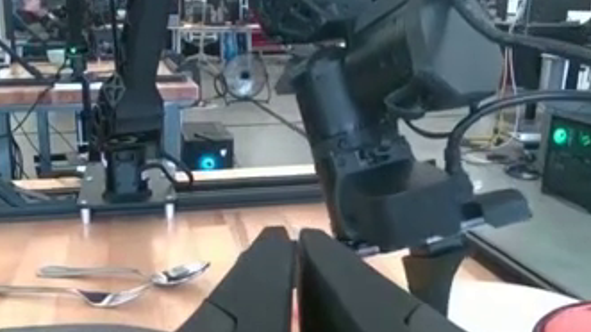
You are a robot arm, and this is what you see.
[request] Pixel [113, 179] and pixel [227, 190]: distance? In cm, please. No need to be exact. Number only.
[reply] 16
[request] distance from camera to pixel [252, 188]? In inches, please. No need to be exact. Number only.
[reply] 32
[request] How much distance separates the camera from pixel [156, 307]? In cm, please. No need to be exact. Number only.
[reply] 51
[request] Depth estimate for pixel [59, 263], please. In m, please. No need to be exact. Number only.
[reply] 0.60
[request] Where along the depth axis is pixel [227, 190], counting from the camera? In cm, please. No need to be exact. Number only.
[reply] 80
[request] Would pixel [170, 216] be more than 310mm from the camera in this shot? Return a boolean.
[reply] True
